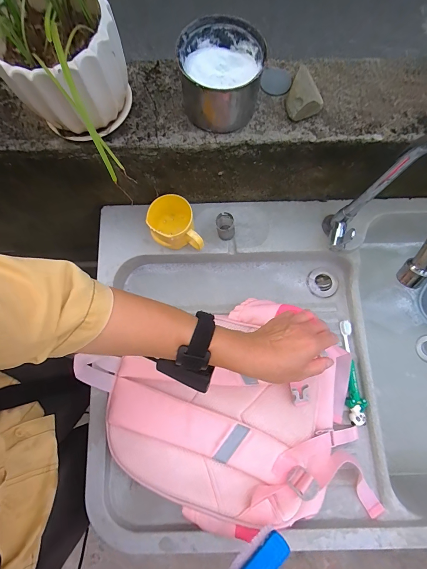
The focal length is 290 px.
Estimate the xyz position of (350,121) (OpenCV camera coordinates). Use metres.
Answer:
(0.188, -0.222, 0.395)

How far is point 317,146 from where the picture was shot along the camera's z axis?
39.9 cm

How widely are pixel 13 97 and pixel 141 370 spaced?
433 mm

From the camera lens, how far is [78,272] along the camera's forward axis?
272mm

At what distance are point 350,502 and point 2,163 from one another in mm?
738

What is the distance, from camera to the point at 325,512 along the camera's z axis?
453mm

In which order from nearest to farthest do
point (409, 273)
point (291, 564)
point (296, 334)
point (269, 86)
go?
point (409, 273), point (296, 334), point (269, 86), point (291, 564)

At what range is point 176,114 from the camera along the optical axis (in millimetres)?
392

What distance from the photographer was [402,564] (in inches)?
47.55

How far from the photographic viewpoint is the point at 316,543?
0.43 meters

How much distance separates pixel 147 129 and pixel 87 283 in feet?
0.78

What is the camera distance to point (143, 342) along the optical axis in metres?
0.30

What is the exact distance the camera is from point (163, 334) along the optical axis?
11.95 inches

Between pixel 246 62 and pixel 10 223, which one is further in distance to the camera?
pixel 10 223

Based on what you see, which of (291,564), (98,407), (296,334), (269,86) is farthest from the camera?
(291,564)

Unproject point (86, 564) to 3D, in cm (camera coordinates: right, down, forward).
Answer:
(-47.0, 103.2, 106.6)

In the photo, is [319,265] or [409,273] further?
[319,265]

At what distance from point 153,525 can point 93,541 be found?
974 mm

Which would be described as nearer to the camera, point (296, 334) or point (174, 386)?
point (296, 334)

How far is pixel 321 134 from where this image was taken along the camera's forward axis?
389mm

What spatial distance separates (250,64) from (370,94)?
17.6cm

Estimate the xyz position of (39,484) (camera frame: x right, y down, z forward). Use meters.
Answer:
(-0.220, 0.254, 0.367)

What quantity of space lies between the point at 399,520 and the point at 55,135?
0.75 meters
